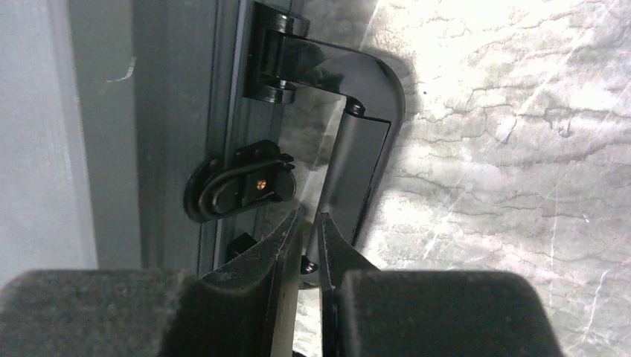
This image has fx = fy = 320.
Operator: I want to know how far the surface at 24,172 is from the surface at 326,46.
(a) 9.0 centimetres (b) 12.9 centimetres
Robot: b
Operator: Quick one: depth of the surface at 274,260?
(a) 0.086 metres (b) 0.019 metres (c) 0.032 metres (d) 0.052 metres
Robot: a
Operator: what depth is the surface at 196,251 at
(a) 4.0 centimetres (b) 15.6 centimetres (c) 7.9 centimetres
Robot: b
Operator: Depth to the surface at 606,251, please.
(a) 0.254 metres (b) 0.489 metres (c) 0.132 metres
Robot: c
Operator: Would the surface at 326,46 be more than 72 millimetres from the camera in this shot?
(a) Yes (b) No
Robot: a
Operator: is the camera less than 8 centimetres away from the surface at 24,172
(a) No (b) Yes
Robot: a
